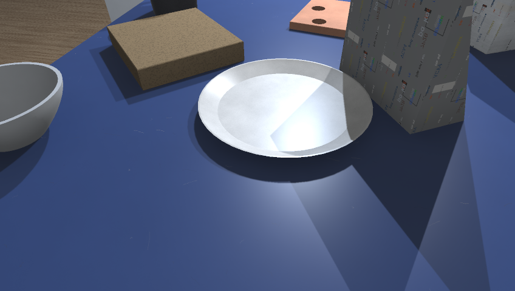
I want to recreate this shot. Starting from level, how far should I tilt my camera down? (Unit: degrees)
42 degrees
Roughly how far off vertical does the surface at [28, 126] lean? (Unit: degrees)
29 degrees
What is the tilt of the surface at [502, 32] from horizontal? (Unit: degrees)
90 degrees
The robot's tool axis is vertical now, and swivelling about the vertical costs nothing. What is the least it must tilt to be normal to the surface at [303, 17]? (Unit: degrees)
0 degrees
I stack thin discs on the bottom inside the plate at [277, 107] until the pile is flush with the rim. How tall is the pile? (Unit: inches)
0.4 inches
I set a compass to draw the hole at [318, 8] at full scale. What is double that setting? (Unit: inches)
0.9 inches
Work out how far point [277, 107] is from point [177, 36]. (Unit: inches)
7.0 inches
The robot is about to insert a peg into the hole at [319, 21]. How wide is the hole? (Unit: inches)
0.9 inches
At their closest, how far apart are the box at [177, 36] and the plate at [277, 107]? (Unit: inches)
1.1 inches
